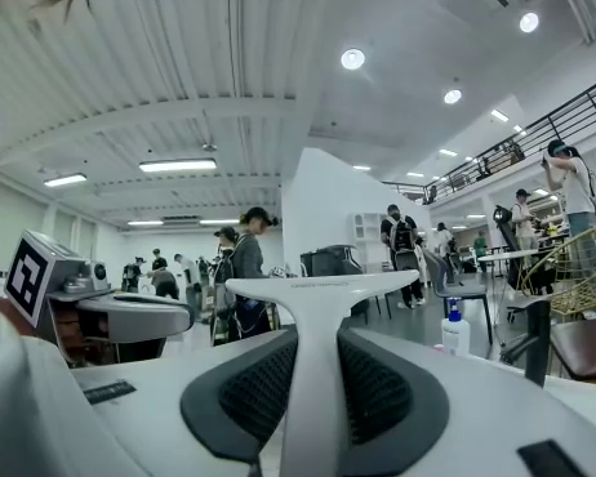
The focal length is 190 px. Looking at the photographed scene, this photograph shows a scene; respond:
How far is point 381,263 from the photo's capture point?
12.374ft

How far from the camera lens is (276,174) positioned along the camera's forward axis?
3.621 meters

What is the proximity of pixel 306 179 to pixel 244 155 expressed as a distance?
4.184 feet

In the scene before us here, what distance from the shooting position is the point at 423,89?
3.872m

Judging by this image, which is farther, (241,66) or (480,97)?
(480,97)

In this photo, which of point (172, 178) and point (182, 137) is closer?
point (182, 137)

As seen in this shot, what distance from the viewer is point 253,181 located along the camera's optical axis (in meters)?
3.660

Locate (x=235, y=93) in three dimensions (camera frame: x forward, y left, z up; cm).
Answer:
(172.6, 69.6, 151.5)

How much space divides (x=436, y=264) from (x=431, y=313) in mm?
1307

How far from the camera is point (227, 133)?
239.0cm

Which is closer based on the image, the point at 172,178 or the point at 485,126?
the point at 172,178

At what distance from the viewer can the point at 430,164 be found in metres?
6.713

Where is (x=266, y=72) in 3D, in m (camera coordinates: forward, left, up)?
(1.516, 0.344, 1.585)

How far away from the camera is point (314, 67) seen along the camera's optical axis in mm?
1269

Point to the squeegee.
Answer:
[316,285]

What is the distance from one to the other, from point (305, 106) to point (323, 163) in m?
2.268

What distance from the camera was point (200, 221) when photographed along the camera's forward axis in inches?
203.56

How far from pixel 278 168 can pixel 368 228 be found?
2.200 metres
